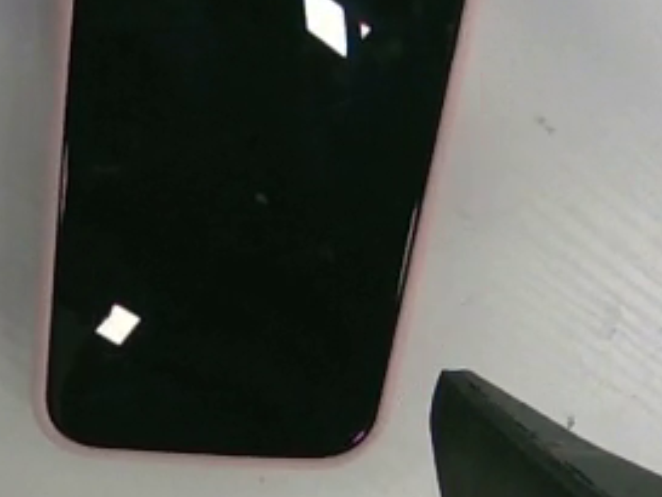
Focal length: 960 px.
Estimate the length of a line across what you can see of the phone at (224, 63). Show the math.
Real span ≈ 7.4 cm
Edge pixels: (62, 52), (451, 80)
Span in pixels = √((451 − 62)² + (80 − 52)²) = 390 px
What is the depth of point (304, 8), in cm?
17.5
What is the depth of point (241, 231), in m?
0.188
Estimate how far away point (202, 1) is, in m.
0.172
